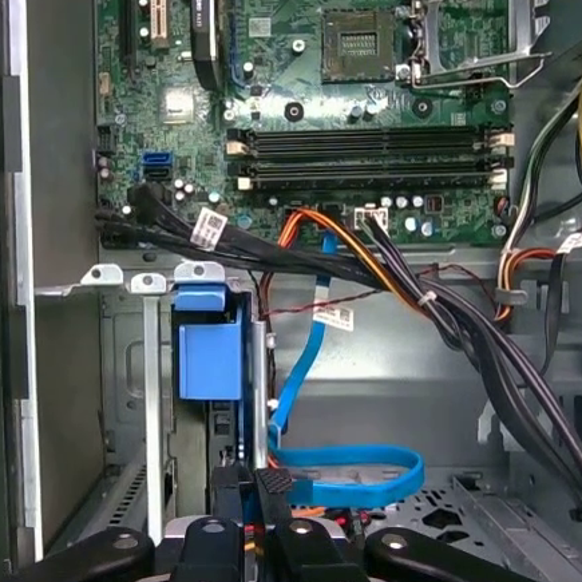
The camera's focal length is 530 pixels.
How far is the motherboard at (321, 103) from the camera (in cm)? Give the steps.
Real size: about 24.6 cm
Edges: (98, 103), (510, 103)
Apparent size = 510 - 98 = 412 px
Depth = focal length * real size / apparent size = 530 * 24.6 / 412 = 31.6 cm
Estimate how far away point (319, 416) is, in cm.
34.2
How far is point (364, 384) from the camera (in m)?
0.34
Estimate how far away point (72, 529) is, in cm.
25.2
